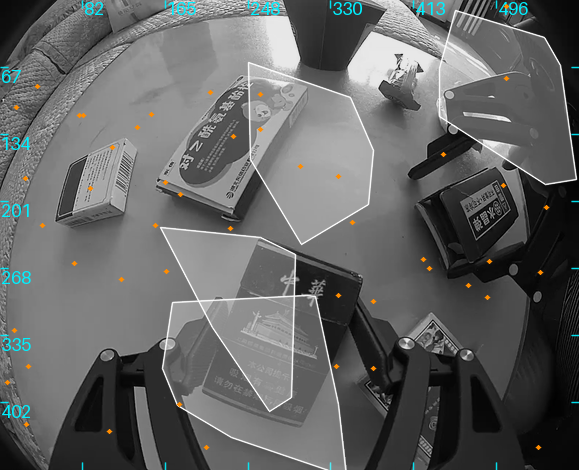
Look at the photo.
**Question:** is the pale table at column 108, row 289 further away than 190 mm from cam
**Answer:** nope

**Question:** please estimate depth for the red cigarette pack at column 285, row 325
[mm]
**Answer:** 98 mm

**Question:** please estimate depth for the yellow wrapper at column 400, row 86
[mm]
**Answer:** 139 mm

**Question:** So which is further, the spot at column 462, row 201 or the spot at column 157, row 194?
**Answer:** the spot at column 157, row 194

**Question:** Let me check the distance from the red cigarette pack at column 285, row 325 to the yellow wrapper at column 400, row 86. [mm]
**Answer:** 205 mm

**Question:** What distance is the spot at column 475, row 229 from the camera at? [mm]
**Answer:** 106 mm

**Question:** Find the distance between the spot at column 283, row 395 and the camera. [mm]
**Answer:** 88 mm

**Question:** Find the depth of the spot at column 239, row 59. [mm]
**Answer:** 177 mm

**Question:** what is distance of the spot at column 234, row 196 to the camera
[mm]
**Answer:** 118 mm

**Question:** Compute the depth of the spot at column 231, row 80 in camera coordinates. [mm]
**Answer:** 167 mm

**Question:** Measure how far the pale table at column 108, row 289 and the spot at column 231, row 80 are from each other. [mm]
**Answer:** 211 mm

